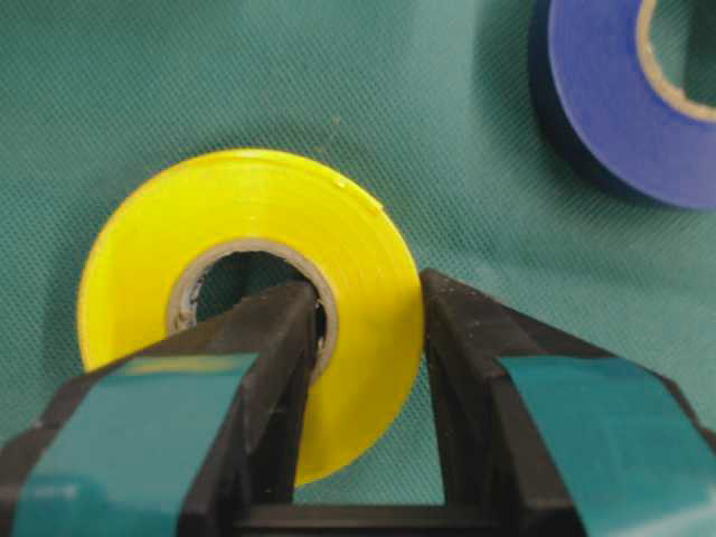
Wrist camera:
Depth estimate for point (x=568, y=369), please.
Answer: 9.3 cm.
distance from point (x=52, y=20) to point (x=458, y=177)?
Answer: 10.1 cm.
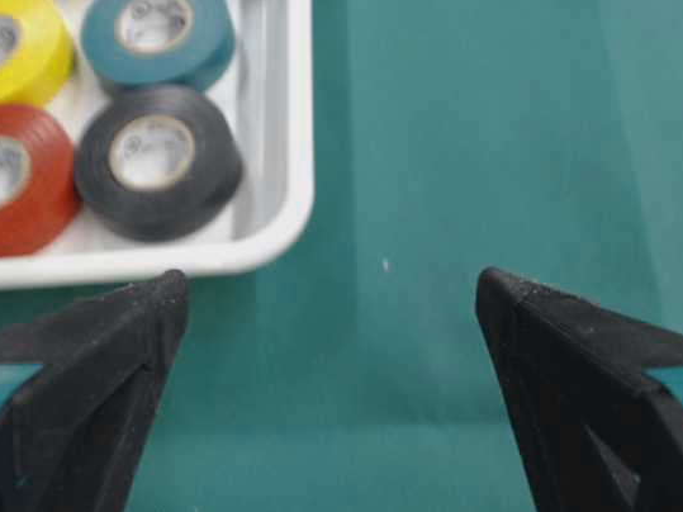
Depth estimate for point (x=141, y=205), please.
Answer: 32.9 cm.
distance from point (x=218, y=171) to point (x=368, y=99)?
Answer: 8.1 cm.
